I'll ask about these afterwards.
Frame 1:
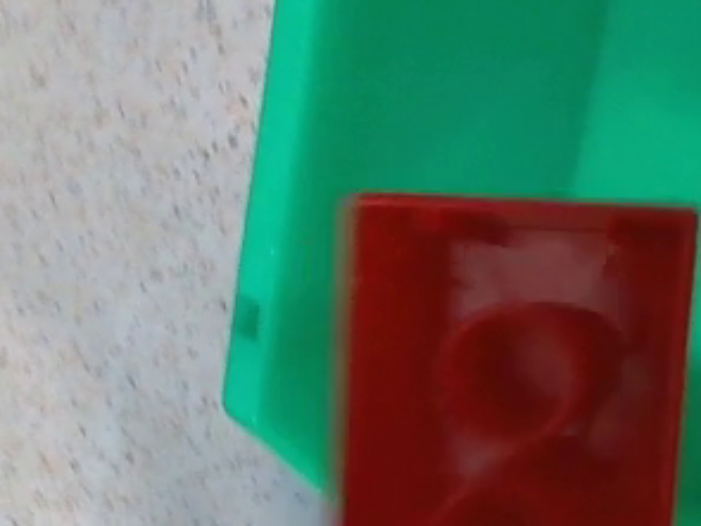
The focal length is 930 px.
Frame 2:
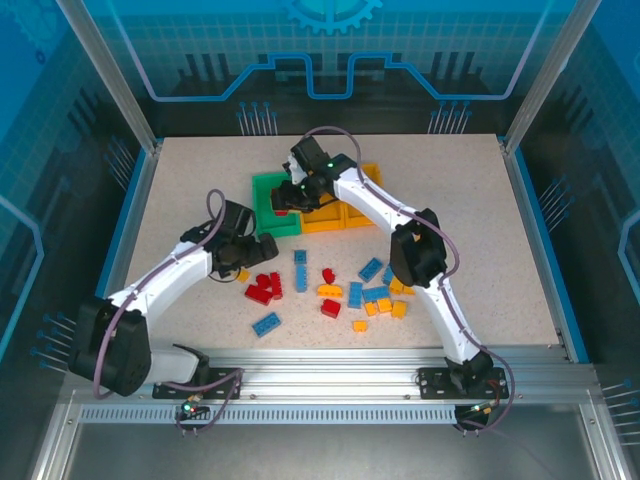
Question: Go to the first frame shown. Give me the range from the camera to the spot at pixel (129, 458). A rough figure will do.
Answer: about 12 inches

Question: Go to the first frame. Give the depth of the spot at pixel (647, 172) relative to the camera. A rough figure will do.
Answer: about 7 inches

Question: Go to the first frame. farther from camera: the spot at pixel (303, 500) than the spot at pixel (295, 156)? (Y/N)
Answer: Y

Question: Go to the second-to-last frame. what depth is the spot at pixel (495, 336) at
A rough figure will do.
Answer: about 3 inches

